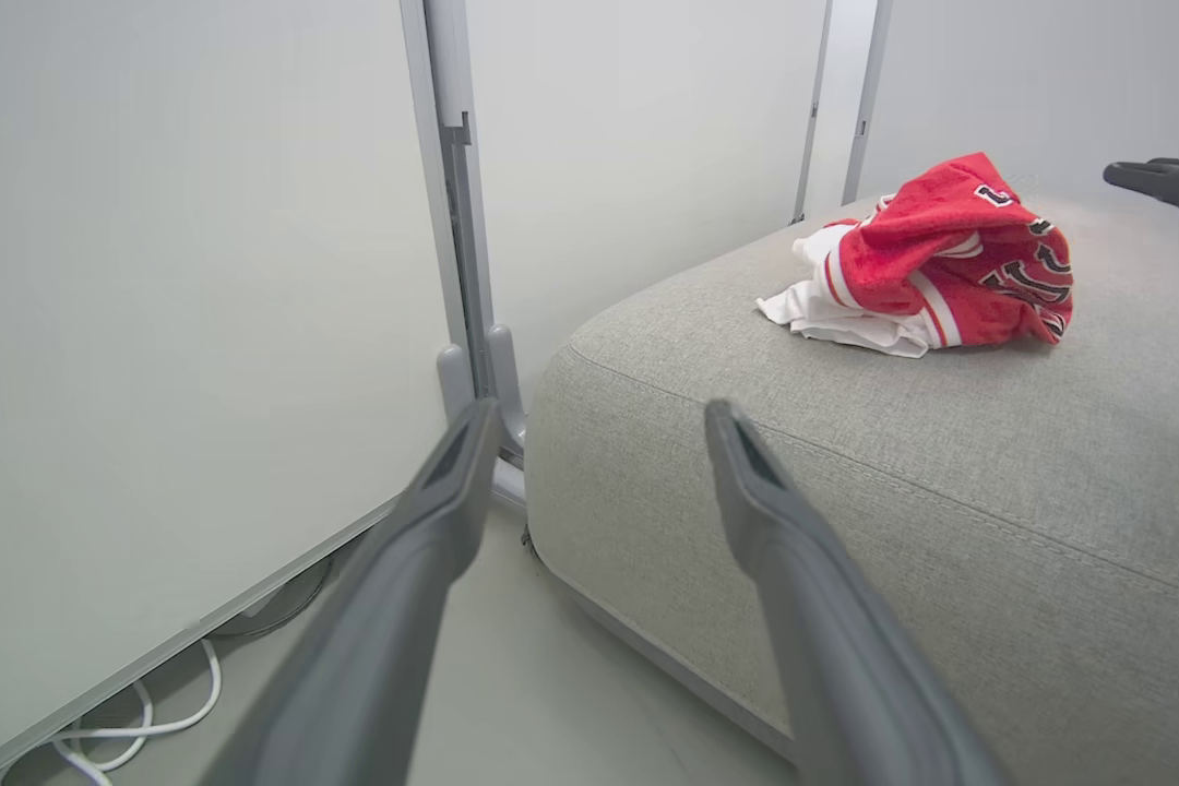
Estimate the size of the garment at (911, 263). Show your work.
Real size ≈ 11.6 cm
Endpoints: (904, 184), (921, 356)
Size in the image = √((921 - 904)² + (356 - 184)²) = 173 px
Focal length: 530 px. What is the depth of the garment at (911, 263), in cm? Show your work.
Depth = focal length × real size / size in the image = 530 × 11.6 / 173 = 35.5 cm
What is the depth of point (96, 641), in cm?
43.4
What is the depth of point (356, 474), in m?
0.607
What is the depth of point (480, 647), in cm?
57.0
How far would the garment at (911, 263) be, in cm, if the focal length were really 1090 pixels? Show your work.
Depth = focal length × real size / size in the image = 1090 × 11.6 / 173 = 73.1 cm
